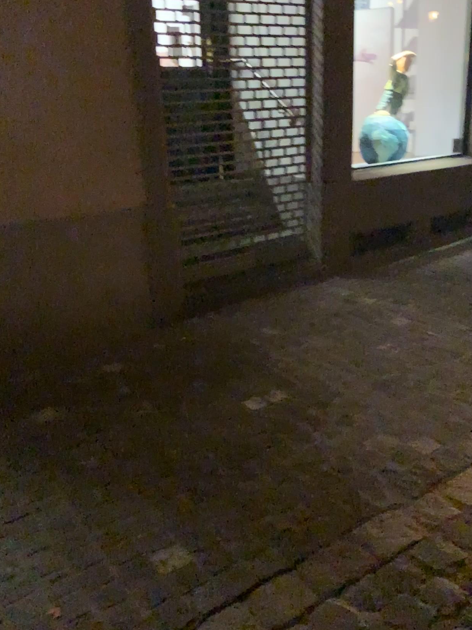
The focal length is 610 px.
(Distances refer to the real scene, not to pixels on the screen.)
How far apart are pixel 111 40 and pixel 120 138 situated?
1.59 feet

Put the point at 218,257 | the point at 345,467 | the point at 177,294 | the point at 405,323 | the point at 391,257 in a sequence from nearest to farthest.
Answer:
the point at 345,467, the point at 405,323, the point at 177,294, the point at 218,257, the point at 391,257

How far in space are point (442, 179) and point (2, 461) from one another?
396cm

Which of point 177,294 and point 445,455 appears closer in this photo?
point 445,455

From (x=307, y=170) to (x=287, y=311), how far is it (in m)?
1.08

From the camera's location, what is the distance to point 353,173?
14.6 ft

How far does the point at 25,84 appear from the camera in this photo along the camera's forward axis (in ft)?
9.57

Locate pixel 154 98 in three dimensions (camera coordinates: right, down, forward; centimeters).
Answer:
(-44, -118, 333)

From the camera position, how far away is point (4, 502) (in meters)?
2.25

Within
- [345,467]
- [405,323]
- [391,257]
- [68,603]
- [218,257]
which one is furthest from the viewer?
[391,257]

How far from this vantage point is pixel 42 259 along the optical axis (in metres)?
3.18

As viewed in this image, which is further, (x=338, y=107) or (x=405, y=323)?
(x=338, y=107)

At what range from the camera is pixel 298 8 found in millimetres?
3983

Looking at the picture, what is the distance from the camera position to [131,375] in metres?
3.12

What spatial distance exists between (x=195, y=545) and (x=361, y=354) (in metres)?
1.49

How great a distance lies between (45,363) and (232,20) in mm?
2309

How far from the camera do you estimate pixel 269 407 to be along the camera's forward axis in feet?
9.02

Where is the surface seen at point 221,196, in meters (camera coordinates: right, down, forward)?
(-0.10, -0.77, 3.94)

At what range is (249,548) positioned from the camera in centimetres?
198

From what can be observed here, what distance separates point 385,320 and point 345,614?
2.05 metres

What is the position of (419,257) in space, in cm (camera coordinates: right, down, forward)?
(139, -44, 461)

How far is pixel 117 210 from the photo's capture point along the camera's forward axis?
132 inches

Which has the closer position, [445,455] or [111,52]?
[445,455]
